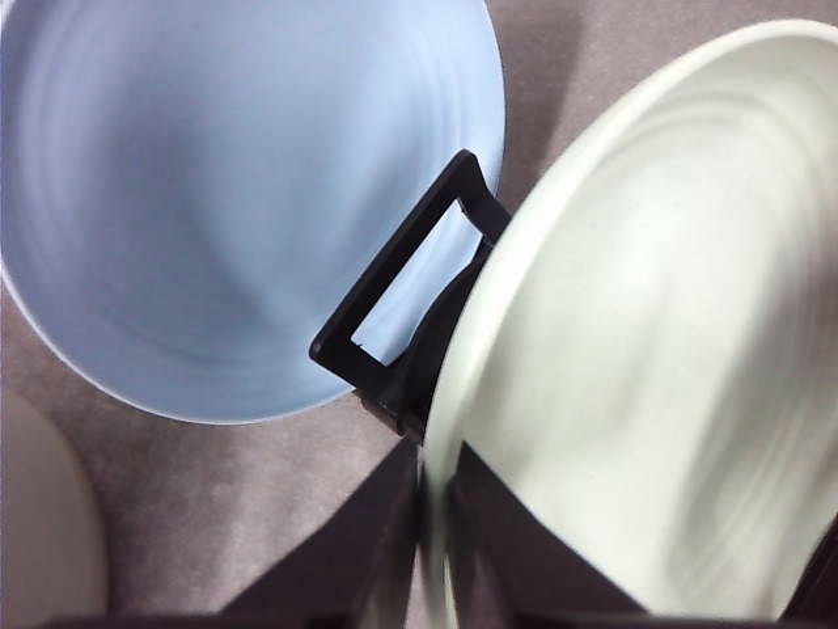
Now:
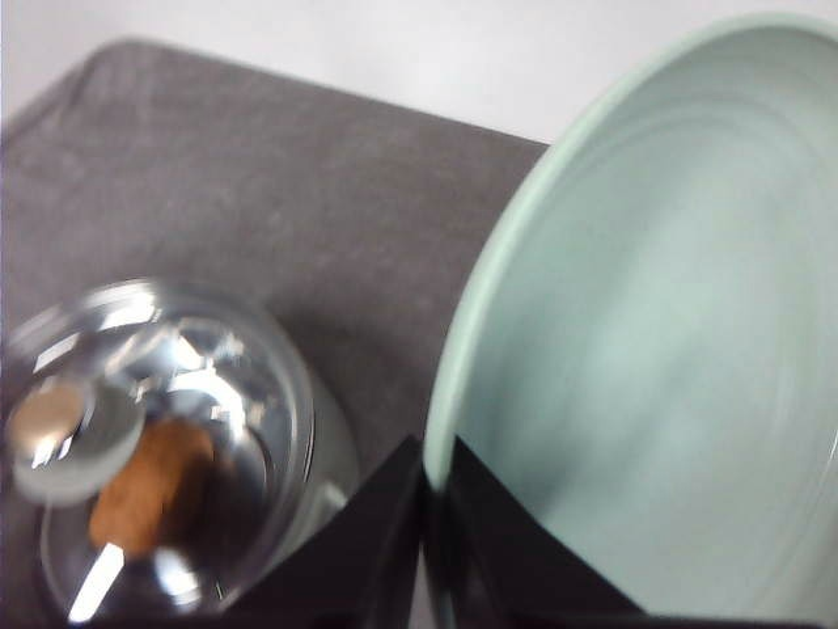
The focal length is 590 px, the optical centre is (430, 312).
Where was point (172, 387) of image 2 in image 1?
out of view
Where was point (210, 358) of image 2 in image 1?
out of view
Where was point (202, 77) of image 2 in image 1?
out of view
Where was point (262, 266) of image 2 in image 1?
out of view
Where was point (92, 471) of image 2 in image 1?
out of view
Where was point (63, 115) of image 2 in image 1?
out of view
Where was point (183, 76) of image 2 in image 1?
out of view
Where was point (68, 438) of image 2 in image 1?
out of view
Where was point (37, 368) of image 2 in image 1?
out of view
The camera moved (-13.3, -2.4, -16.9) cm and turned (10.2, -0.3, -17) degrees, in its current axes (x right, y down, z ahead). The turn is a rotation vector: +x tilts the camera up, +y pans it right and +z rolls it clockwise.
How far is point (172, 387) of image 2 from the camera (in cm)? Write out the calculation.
In image 1: out of view, so can't triangulate
Depth ≈ 45.0 cm
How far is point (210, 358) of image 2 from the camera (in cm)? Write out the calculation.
In image 1: out of view, so can't triangulate
Depth ≈ 42.8 cm
